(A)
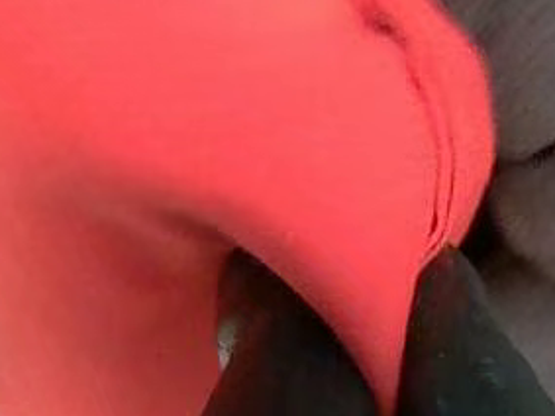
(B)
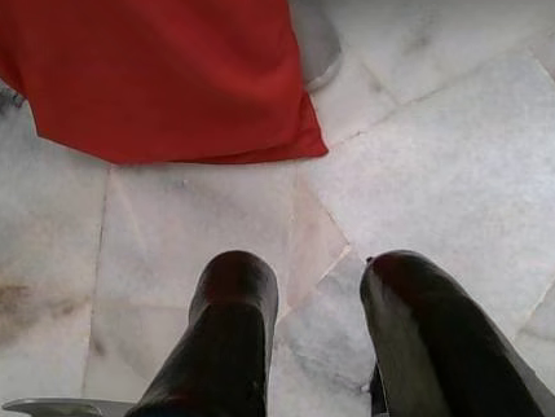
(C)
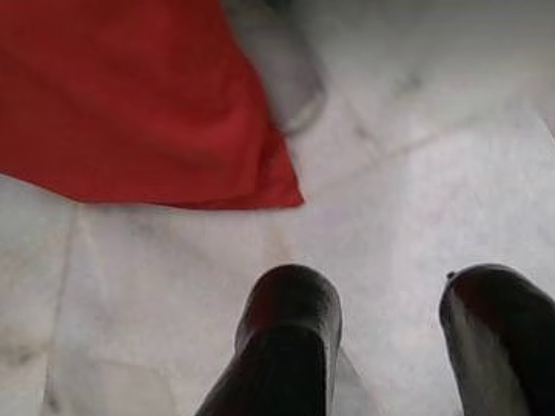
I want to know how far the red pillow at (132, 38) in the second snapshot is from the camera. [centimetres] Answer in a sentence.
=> Looking through the camera, the red pillow at (132, 38) in the second snapshot is about 45.1 centimetres away.
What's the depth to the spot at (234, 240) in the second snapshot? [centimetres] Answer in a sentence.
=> Along the camera's viewing axis, the spot at (234, 240) in the second snapshot is 67.2 centimetres out.
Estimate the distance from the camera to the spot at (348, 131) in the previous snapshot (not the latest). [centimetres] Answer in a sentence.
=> The spot at (348, 131) in the previous snapshot (not the latest) appears at a camera distance of 65.9 centimetres.
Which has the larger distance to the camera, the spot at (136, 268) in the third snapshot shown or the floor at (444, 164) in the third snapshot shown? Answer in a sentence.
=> Between the spot at (136, 268) in the third snapshot shown and the floor at (444, 164) in the third snapshot shown, the more distant from the lens is the spot at (136, 268) in the third snapshot shown.
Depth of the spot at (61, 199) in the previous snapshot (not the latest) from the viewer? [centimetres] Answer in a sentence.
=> By my estimate, the spot at (61, 199) in the previous snapshot (not the latest) is 74.2 centimetres from the camera.
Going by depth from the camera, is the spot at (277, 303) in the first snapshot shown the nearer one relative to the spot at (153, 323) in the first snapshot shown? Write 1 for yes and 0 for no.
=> 1
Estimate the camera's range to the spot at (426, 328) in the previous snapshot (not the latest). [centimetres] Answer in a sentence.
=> The spot at (426, 328) in the previous snapshot (not the latest) is at a depth of 7.5 centimetres.
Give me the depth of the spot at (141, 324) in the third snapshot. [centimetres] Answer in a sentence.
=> The image puts the spot at (141, 324) in the third snapshot at a depth of 74.4 centimetres.
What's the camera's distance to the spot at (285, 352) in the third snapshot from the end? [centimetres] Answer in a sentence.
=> The range from the camera to the spot at (285, 352) in the third snapshot from the end is 6.2 centimetres.
